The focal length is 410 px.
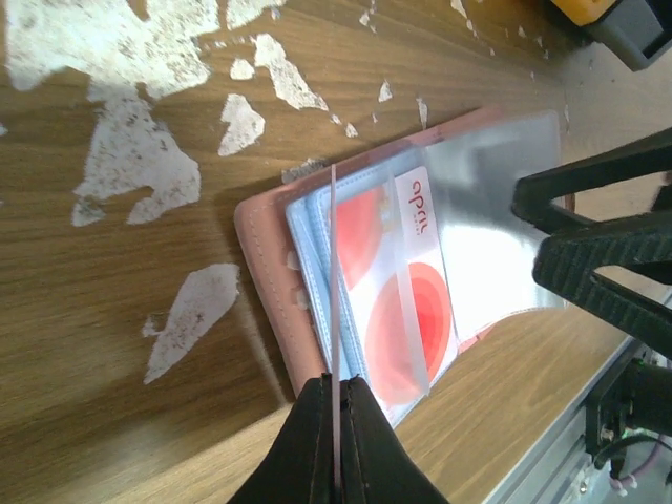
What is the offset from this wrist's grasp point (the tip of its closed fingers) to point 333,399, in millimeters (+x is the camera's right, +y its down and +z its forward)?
(-1, -6, -14)

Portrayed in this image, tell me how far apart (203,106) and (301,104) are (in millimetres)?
34

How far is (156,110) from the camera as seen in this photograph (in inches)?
4.00

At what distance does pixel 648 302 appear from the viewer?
118 mm

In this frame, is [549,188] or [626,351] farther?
[626,351]

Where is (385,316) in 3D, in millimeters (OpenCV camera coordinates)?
(18, 21, 146)

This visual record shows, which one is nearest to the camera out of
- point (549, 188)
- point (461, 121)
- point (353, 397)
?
point (353, 397)

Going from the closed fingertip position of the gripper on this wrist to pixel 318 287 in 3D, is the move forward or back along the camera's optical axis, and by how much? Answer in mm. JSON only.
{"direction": "forward", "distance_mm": 29}

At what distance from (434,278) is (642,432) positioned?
1.293 ft

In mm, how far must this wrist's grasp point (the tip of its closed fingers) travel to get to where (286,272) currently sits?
42

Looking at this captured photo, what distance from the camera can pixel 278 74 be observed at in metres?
0.125

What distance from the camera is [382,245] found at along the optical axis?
0.142 m

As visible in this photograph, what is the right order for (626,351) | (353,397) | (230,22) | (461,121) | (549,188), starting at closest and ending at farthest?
(353,397), (230,22), (549,188), (461,121), (626,351)

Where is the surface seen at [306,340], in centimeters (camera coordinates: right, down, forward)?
(-0.9, 2.6, 12.8)

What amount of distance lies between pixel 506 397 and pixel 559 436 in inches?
4.31

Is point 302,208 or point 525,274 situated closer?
point 302,208

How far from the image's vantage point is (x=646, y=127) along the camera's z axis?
44.0 cm

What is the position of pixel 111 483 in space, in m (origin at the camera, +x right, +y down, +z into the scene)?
(-0.054, 0.055, 0.099)

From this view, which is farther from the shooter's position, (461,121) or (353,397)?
(461,121)

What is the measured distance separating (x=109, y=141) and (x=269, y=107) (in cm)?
4.7

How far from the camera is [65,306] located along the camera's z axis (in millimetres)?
91

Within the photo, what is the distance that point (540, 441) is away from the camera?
0.934ft

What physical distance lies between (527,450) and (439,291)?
0.177 m

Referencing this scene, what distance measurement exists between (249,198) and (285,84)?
0.038 metres

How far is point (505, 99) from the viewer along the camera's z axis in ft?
0.729

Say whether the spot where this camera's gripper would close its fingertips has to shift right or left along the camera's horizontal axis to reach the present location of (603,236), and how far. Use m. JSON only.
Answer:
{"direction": "right", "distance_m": 0.072}

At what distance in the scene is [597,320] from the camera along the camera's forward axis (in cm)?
35.9
